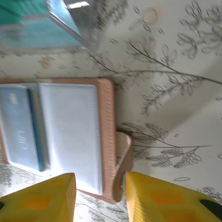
In the actual world, the card holder at column 69, row 135 is how far from the point at column 163, row 104, in mm? Reply in plain English.
The vector from the card holder at column 69, row 135 to the point at column 163, row 104 has a length of 78 mm.

Camera distance of the card holder at column 69, row 135, in mm? Reply in plain English.
From where the picture was taken, the card holder at column 69, row 135 is about 151 mm away.

what's the real distance the point at column 26, row 74 to the point at column 89, row 136
Report lengths in mm. Reply in plain English.
The point at column 26, row 74 and the point at column 89, row 136 are 94 mm apart.

I want the one farther from the camera, the point at column 26, row 74 or the point at column 89, row 136. Reply in plain English.
Of the two, the point at column 26, row 74 and the point at column 89, row 136, the farther is the point at column 26, row 74.

Please report the distance between the lens and the point at column 161, row 202. Report lengths in mm. Reply in plain English.
From the lens, the point at column 161, row 202 is about 73 mm away.

Am I right that the point at column 163, row 104 is closer to the camera than the point at column 79, row 149, or not? Write 1 for yes and 0 for no.
1

delta depth the point at column 167, row 142 vs the point at column 173, row 15, in mm? Reply in plain English.
The distance from the camera to the point at column 167, row 142 exceeds that to the point at column 173, row 15 by 21 mm.

